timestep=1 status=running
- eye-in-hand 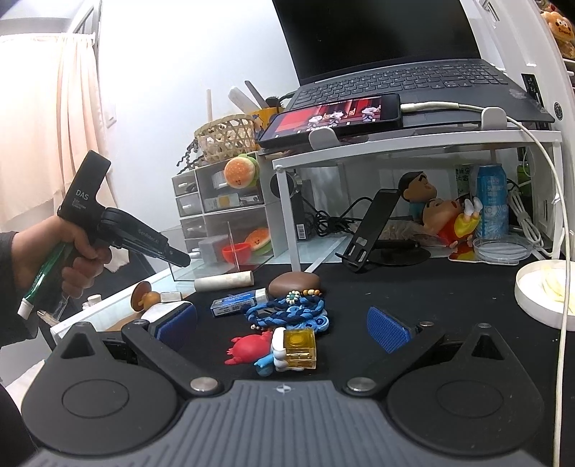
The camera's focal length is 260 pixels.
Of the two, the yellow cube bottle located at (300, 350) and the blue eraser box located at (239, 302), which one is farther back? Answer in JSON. {"estimate": "blue eraser box"}
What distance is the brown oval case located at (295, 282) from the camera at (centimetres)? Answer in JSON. {"estimate_cm": 27.0}
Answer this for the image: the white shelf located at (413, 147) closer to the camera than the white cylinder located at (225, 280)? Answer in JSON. {"estimate": true}
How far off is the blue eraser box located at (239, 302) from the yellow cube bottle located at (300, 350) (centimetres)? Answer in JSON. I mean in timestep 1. {"estimate_cm": 12.2}
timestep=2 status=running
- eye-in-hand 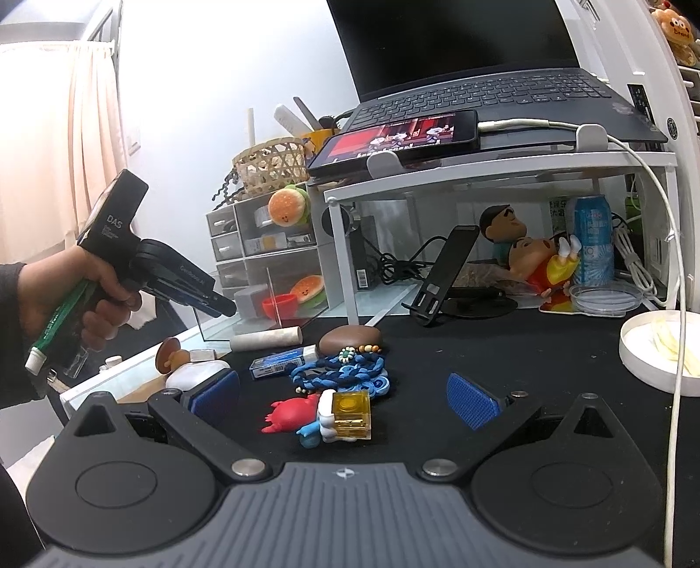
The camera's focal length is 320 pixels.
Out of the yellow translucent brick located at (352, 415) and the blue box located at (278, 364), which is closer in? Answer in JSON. {"estimate": "yellow translucent brick"}
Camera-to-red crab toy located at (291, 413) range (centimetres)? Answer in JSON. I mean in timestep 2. {"estimate_cm": 16.8}
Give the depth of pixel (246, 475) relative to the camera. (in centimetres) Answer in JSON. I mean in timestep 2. {"estimate_cm": 5.2}
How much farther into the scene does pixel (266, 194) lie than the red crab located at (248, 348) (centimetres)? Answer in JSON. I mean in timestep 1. {"estimate_cm": 28.1}
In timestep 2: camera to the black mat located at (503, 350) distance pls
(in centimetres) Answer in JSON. {"estimate_cm": 23.6}
